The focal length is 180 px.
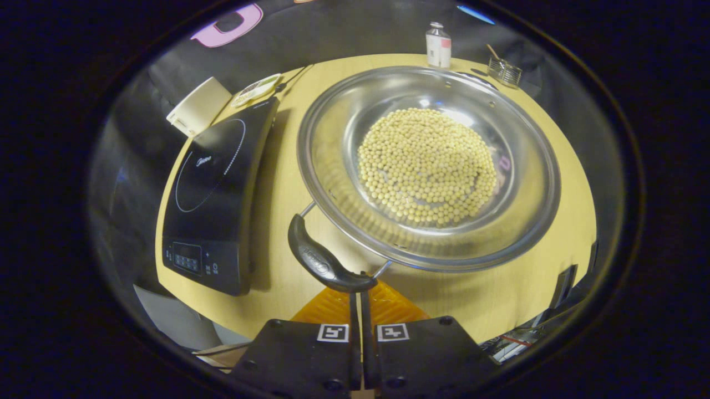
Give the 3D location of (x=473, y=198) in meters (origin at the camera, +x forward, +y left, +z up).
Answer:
(0.169, -0.133, 0.007)

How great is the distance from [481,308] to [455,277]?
0.210 ft

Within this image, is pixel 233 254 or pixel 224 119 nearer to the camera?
pixel 233 254

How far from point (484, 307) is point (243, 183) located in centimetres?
32.9

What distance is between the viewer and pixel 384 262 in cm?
17.5

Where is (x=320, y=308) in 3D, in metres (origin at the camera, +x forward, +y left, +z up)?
(0.083, 0.020, -0.067)

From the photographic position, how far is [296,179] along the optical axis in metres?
0.23

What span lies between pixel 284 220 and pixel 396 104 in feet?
0.79

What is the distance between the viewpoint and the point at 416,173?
0.19 m

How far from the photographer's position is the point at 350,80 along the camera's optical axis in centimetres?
19.0

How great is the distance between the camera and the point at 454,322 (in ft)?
0.18

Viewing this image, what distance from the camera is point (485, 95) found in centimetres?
16.0

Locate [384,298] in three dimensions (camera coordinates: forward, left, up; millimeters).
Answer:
(92, -17, -65)

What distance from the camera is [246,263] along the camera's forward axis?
0.522 ft

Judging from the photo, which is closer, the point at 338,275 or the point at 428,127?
the point at 338,275

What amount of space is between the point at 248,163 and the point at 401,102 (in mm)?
235

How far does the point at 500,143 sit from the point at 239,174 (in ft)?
1.15

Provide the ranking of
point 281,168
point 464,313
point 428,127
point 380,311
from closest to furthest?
point 380,311, point 464,313, point 428,127, point 281,168

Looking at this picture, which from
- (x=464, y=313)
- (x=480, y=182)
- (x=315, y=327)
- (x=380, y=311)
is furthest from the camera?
(x=480, y=182)

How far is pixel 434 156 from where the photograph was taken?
194 millimetres

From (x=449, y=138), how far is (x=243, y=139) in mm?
292

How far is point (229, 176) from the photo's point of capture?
189 millimetres

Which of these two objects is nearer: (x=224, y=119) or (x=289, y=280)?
(x=289, y=280)
